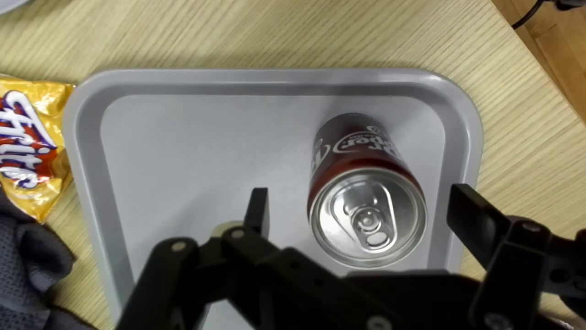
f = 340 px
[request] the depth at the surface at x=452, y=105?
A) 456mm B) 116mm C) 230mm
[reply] C)
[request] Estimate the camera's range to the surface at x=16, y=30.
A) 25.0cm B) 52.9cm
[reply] A)
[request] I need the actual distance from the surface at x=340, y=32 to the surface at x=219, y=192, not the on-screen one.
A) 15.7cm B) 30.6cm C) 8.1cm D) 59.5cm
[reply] A)
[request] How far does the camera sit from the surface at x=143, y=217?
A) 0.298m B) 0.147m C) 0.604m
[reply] A)
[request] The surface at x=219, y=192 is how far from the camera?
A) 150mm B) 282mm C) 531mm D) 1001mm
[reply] B)
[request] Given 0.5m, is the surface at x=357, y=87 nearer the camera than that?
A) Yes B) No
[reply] A)
